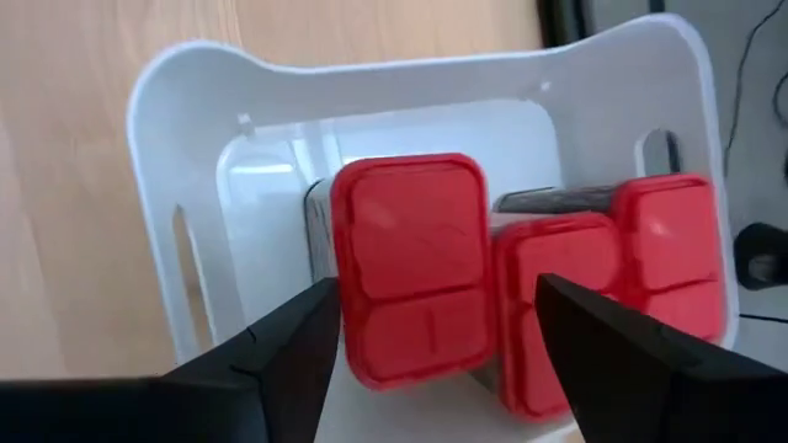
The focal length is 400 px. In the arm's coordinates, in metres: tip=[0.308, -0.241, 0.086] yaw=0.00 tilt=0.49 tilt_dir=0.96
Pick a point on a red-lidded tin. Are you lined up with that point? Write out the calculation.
Red-lidded tin: pixel (413, 266)
Where the gripper would land: (434, 291)
Gap right in the image ≈ -0.006 m
Gap up in the image ≈ 0.006 m
Image right, in the arm's axes = (cos(yaw), sin(yaw)) = (cos(0.00), sin(0.00)) = (1.000, 0.000)
Image up, in the arm's axes = (-sin(yaw), cos(yaw)) = (0.000, 1.000)
Move = gap right × image right + gap up × image up = -0.006 × (1.000, 0.000) + 0.006 × (0.000, 1.000) = (-0.006, 0.006) m
Target = tip + move = (0.308, -0.241) + (-0.006, 0.006) = (0.302, -0.235) m
Distance to move = √((-0.006)² + 0.006²) = 0.008 m
Lined up (within 0.02 m)? 0.008 < 0.02, so yes
